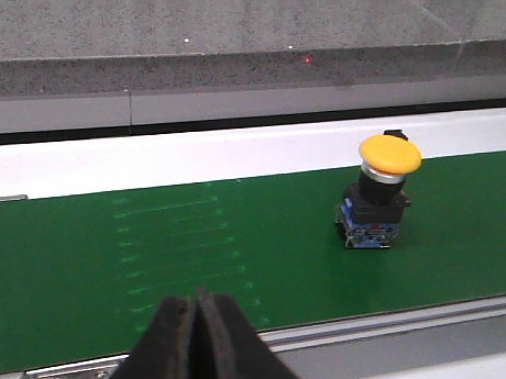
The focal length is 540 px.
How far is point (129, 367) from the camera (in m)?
0.085
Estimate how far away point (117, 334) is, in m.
0.318
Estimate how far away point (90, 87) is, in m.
0.552
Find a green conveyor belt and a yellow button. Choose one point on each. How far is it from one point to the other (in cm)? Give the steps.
Green conveyor belt: at (17, 286), depth ~ 34.2 cm
Yellow button: at (393, 155), depth ~ 33.7 cm
Offset in the image plane ~ 24.9 cm
Depth offset = 34.2 - 33.7 = 0.5 cm
Distance = sqrt(offset in the image plane**2 + depth offset**2) = sqrt(24.9**2 + 0.5**2) = 24.9 cm
